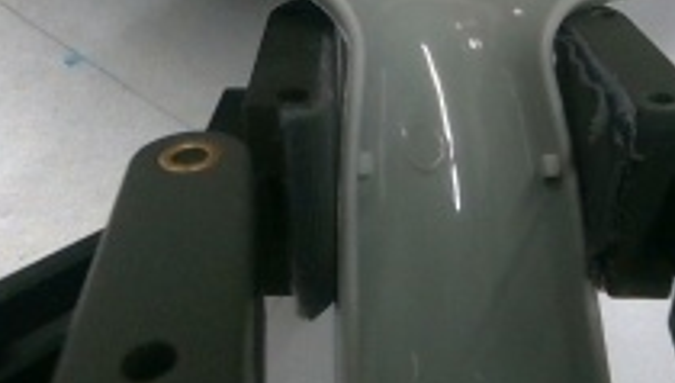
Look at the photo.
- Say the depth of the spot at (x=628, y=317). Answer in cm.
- 12.6 cm
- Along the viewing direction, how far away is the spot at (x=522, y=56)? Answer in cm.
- 9.5 cm
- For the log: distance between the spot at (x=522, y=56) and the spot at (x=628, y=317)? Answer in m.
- 0.059 m
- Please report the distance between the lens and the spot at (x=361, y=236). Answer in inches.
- 3.4 in
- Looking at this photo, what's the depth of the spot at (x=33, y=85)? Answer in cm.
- 11.5 cm
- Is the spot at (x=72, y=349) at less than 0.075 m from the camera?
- yes
